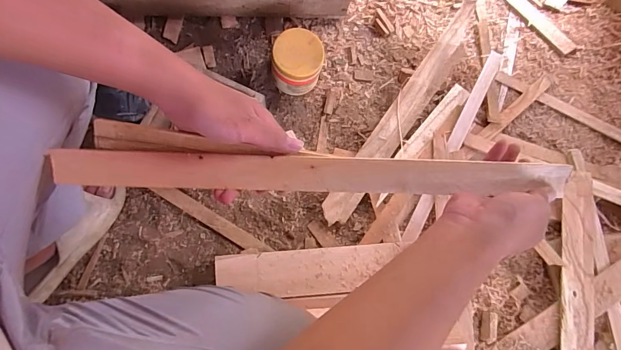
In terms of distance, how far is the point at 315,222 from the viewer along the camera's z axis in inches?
28.44

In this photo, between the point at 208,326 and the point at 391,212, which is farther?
the point at 391,212

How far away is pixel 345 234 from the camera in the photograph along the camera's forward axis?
71.6 centimetres

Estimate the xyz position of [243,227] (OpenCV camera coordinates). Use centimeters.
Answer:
(-13.3, 10.4, 71.7)

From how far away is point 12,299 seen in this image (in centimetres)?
31.9

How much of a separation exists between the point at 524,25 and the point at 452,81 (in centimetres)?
22.5

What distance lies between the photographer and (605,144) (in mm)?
747

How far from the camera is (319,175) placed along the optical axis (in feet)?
1.308

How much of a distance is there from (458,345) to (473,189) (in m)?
0.290

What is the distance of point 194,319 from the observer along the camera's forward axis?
13.85 inches

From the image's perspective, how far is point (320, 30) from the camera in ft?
2.694

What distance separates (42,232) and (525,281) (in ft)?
2.785

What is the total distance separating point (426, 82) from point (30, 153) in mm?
674

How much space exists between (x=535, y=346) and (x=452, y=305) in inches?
19.41

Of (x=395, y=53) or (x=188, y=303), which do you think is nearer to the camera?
(x=188, y=303)

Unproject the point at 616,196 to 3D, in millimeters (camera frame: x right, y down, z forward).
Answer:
(587, 41, 698)

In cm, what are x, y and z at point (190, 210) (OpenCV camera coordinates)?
(-23.6, 7.0, 71.5)

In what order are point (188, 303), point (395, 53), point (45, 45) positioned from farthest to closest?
point (395, 53) → point (188, 303) → point (45, 45)

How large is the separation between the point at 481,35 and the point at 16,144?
2.770ft

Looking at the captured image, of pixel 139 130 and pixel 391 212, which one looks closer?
pixel 139 130

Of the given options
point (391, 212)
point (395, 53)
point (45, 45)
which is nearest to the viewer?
point (45, 45)

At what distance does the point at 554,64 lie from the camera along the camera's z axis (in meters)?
0.774

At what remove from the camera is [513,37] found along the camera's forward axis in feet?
2.625
